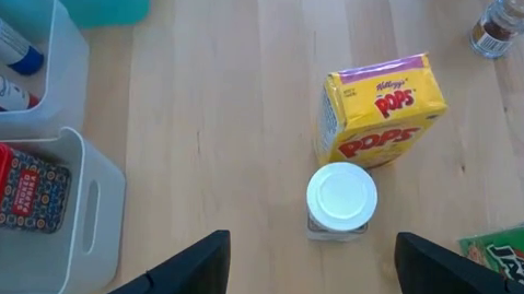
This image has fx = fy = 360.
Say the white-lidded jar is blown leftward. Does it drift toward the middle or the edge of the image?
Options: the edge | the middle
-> the middle
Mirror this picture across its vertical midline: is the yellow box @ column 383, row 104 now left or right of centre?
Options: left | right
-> left
